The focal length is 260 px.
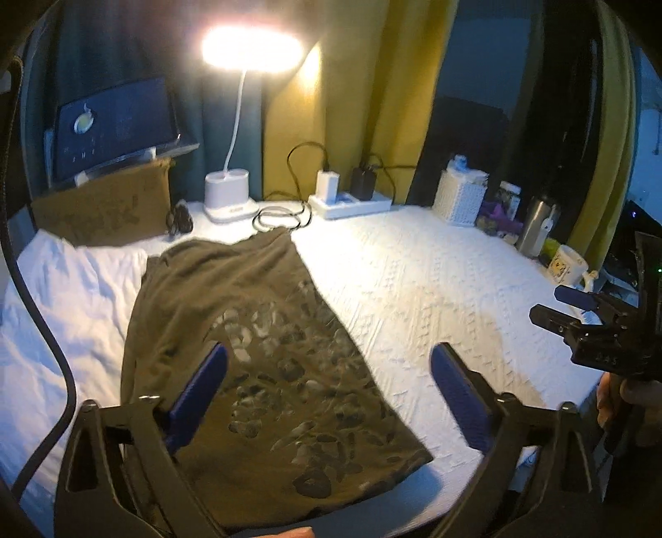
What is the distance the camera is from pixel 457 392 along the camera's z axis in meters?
0.079

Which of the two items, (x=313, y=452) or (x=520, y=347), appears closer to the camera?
(x=313, y=452)

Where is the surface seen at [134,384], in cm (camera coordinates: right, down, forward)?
(-16.5, 9.5, 15.0)

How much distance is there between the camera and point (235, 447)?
0.476 feet

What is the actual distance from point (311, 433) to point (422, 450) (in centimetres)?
9.2

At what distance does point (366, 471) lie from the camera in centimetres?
14.4

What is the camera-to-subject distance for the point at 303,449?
15.6cm

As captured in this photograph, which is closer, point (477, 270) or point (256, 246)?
point (256, 246)

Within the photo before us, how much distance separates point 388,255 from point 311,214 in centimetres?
17.4

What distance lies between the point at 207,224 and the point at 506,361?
20.93 inches

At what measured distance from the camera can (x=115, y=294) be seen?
217 mm

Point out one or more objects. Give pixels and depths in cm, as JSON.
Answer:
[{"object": "olive shirt", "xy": [265, 352], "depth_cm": 22.5}]

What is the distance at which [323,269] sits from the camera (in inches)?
14.52

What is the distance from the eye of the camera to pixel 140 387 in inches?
5.87

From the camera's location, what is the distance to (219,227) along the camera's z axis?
41.7cm

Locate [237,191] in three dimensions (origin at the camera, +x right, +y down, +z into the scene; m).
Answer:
(-0.183, -0.161, 0.457)

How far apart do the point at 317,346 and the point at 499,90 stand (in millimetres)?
892

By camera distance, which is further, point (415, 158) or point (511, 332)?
point (415, 158)
